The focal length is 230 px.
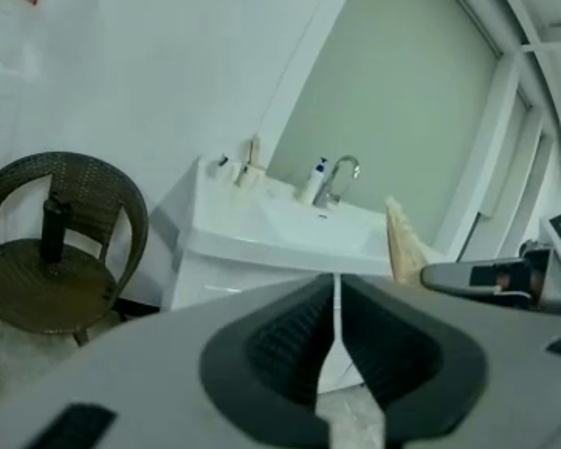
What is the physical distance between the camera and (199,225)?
1.403ft

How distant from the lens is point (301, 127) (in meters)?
1.02

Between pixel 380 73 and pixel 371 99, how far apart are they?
0.17 m

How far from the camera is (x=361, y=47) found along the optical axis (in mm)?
902

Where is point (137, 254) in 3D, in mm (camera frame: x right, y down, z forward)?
(-393, 96, 644)

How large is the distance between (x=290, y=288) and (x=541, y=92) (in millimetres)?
3437

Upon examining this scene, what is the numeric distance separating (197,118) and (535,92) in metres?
3.31

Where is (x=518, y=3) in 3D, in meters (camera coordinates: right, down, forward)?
(1.729, -1.588, 0.629)

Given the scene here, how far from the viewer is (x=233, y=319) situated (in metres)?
0.08

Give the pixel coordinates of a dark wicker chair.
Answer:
(55, 245)

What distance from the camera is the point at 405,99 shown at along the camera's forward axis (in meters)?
1.10

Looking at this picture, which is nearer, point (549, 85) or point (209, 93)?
point (209, 93)

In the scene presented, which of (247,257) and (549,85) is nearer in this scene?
(247,257)

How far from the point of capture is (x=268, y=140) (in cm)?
86.8

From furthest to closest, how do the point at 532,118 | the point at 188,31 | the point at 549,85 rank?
the point at 532,118 > the point at 549,85 > the point at 188,31

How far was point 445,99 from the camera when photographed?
1188mm

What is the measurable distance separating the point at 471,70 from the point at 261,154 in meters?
1.81

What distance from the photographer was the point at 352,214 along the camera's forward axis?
1.08m
